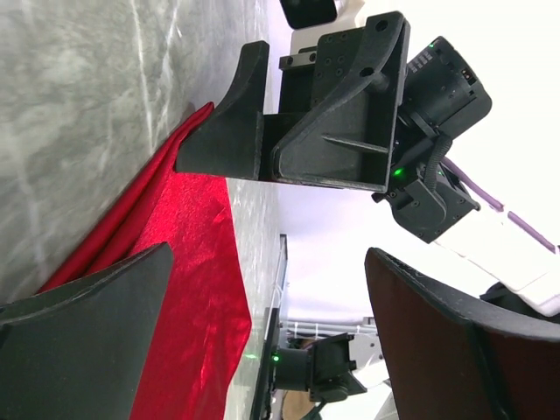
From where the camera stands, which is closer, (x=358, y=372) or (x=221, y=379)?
(x=221, y=379)

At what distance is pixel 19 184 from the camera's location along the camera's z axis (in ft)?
0.321

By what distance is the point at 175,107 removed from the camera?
19.8cm

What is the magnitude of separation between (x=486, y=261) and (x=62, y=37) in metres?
0.378

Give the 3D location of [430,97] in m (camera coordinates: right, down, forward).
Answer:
(0.114, -0.086, 0.256)

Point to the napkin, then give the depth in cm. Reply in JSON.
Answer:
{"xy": [188, 263], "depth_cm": 22.7}

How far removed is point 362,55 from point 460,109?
117mm

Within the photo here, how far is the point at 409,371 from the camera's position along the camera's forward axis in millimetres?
96

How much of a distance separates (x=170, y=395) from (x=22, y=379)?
156mm

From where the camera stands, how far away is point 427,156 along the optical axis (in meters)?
0.284

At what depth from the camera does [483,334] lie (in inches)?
2.46

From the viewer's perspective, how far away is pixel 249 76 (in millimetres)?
233

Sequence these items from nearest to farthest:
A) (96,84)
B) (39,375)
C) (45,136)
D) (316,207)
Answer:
(39,375), (45,136), (96,84), (316,207)

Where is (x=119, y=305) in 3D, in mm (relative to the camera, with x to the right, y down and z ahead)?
(-48, 28, 104)

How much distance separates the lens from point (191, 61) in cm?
21.9

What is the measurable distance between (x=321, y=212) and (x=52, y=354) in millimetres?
664

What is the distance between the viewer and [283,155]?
149 millimetres

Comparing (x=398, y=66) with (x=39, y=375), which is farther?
(x=398, y=66)
